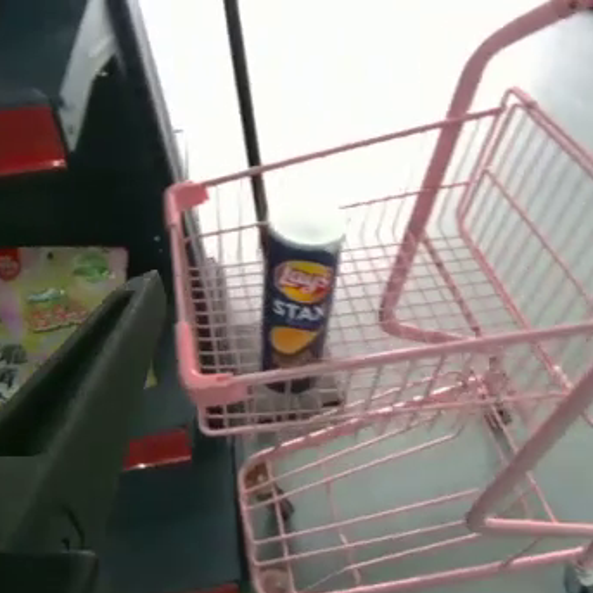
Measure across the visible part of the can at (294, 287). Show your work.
Real size ≈ 6.2 cm
Edge pixels: (266, 287), (335, 289)
Apparent size = √((335 - 266)² + (289 - 287)²) = 69 px
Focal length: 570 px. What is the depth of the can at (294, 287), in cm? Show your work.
Depth = focal length × real size / apparent size = 570 × 6.2 / 69 = 51.2 cm
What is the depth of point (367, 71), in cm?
259.4
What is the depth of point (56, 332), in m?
0.65
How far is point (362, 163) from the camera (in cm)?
216.6
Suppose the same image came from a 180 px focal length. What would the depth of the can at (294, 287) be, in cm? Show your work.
Depth = focal length × real size / apparent size = 180 × 6.2 / 69 = 16.2 cm
